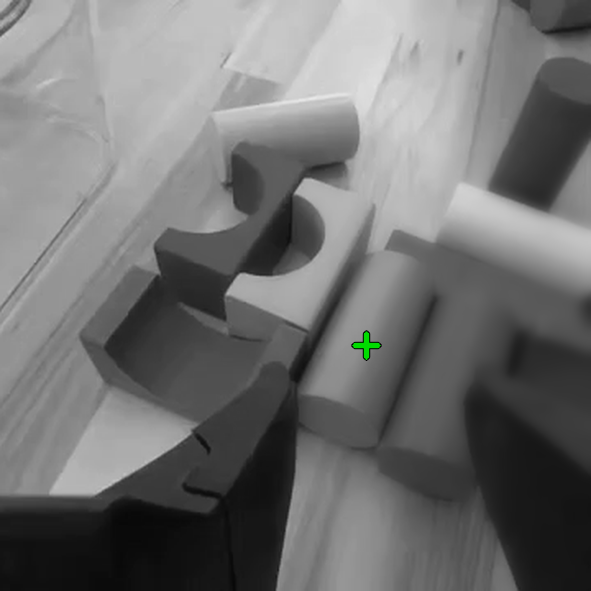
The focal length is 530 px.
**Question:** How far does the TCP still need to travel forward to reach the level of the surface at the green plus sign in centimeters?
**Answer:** Around 4.6 centimetres forward.

